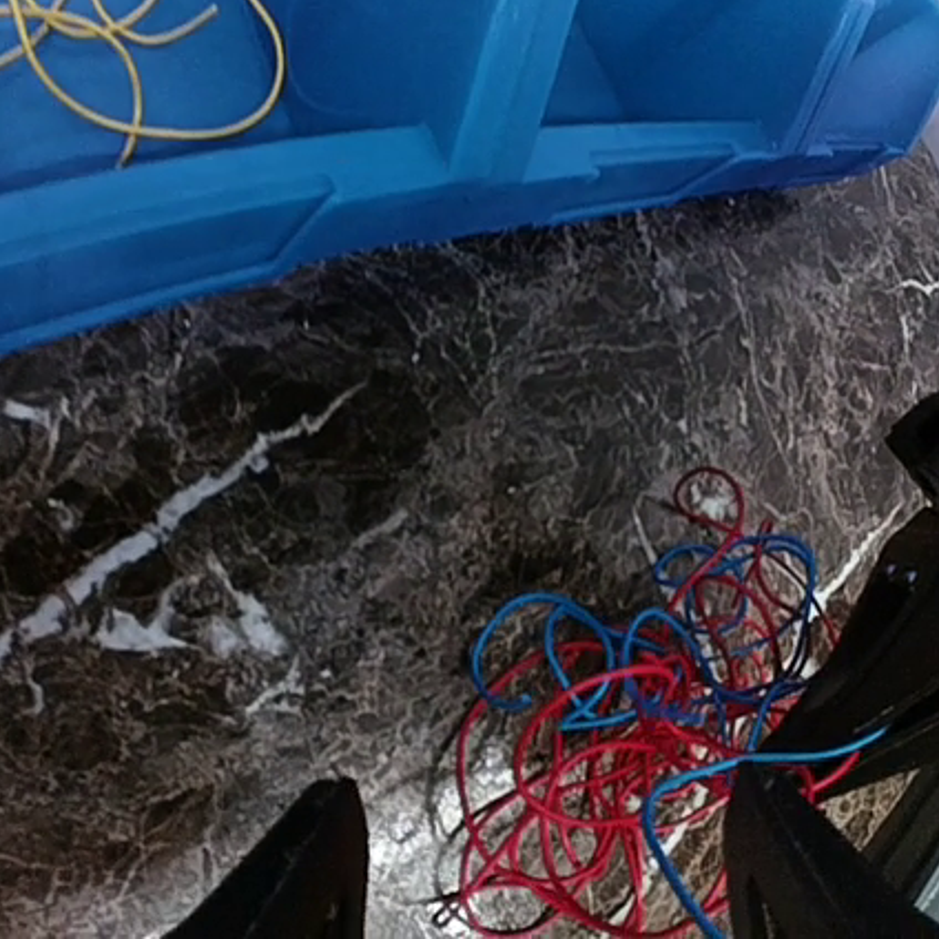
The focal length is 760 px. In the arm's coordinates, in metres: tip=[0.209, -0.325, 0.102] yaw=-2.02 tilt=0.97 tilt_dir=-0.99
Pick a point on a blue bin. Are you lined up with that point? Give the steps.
Blue bin: pixel (521, 47)
Spot straight below the gripper: (316, 759)
Error right in the image: about -0.002 m
Error up in the image: about 0.137 m
Image right, in the arm's axes = (cos(yaw), sin(yaw)) = (cos(-2.02), sin(-2.02)) = (-0.434, -0.901)
Image up, in the arm's axes = (-sin(yaw), cos(yaw)) = (0.901, -0.434)
Move = error right * image right + error up * image up = -0.002 * (-0.434, -0.901) + 0.137 * (0.901, -0.434) = (0.124, -0.058) m
New position = tip + move = (0.209, -0.325) + (0.124, -0.058) = (0.333, -0.383) m
Distance to move = sqrt(0.124^2 + (-0.058)^2) = 0.137 m
Lined up (within 0.02 m)? 0.137 >= 0.02, so no
